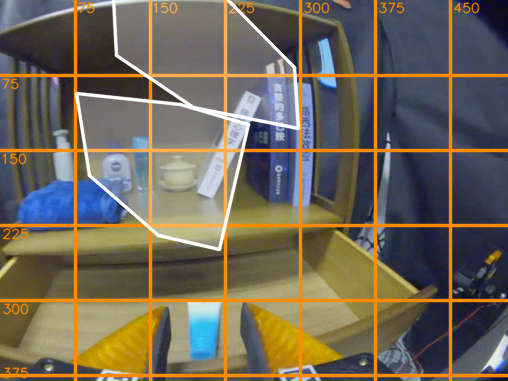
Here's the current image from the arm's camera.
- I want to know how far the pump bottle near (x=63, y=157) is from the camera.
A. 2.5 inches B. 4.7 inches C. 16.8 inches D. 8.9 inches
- C.
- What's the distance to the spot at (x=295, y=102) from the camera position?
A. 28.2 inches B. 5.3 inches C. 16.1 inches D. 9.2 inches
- C.
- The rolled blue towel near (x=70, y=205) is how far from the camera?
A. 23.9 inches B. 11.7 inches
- B.
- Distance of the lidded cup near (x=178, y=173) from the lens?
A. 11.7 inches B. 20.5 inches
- B.
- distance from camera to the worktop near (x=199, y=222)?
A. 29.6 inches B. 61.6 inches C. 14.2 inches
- C.
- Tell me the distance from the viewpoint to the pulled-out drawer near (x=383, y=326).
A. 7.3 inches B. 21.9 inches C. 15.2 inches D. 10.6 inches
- A.
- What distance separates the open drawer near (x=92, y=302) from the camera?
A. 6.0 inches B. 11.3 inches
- B.
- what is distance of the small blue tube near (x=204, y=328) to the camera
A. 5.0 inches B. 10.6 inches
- B.
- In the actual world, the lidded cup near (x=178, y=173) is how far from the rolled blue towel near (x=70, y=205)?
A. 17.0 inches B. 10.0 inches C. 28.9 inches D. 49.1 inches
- B.
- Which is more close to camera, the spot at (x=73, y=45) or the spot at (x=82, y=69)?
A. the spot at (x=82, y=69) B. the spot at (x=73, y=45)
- B.
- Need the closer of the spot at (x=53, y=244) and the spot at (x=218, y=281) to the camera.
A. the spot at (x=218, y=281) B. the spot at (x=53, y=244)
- B.
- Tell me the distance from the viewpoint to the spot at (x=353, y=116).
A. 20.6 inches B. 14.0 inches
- B.
